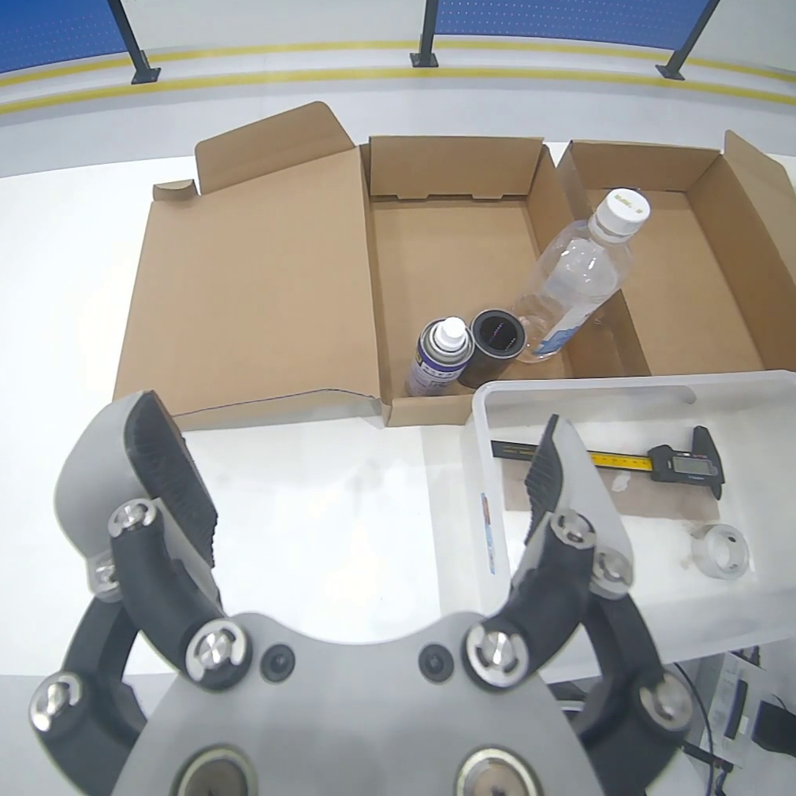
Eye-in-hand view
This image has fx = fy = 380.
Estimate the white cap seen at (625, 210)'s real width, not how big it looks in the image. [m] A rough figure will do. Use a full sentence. A grasp on the white cap seen at (625, 210) requires a jaw opening of about 0.04 m.
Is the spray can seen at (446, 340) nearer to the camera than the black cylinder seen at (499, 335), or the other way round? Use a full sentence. Comparing the black cylinder seen at (499, 335) with the spray can seen at (446, 340), the nearer to the camera is the spray can.
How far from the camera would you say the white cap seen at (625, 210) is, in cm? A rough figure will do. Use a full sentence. The distance between the lens and the white cap seen at (625, 210) is 24 cm.
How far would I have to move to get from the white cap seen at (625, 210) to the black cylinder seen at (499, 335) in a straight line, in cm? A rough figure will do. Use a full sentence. The black cylinder seen at (499, 335) lies at a distance from the white cap seen at (625, 210) of about 13 cm.
